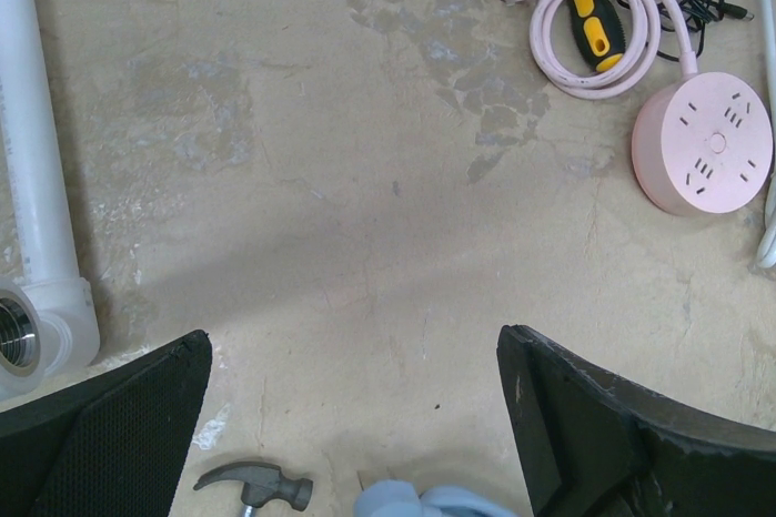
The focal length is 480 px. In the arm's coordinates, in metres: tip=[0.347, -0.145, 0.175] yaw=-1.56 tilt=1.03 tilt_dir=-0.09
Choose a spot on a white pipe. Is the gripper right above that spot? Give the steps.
White pipe: at (26, 151)
Spot straight below the gripper: (331, 336)
Offset right in the image ≈ -0.171 m
Offset up in the image ≈ 0.099 m
Image right, in the arm's axes = (cos(yaw), sin(yaw)) = (cos(-1.56), sin(-1.56)) = (0.011, -1.000)
Image up, in the arm's axes = (-sin(yaw), cos(yaw)) = (1.000, 0.011)
Move = offset right * image right + offset up * image up = -0.171 * (0.011, -1.000) + 0.099 * (1.000, 0.011) = (0.097, 0.172) m
New position = tip + move = (0.347, -0.145) + (0.097, 0.172) = (0.444, 0.027) m
Length of the move = sqrt(0.097^2 + 0.172^2) = 0.197 m
Lined up (within 0.02 m)? 0.197 >= 0.02, so no
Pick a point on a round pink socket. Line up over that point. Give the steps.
Round pink socket: at (704, 143)
Spot straight below the gripper: (331, 336)
Offset right in the image ≈ 0.257 m
Offset up in the image ≈ 0.134 m
Image right, in the arm's axes = (cos(yaw), sin(yaw)) = (cos(-1.56), sin(-1.56)) = (0.011, -1.000)
Image up, in the arm's axes = (-sin(yaw), cos(yaw)) = (1.000, 0.011)
Move = offset right * image right + offset up * image up = 0.257 * (0.011, -1.000) + 0.134 * (1.000, 0.011) = (0.137, -0.256) m
New position = tip + move = (0.347, -0.145) + (0.137, -0.256) = (0.484, -0.401) m
Length of the move = sqrt(0.137^2 + (-0.256)^2) = 0.290 m
Lined up already (within 0.02 m)? 0.290 >= 0.02, so no
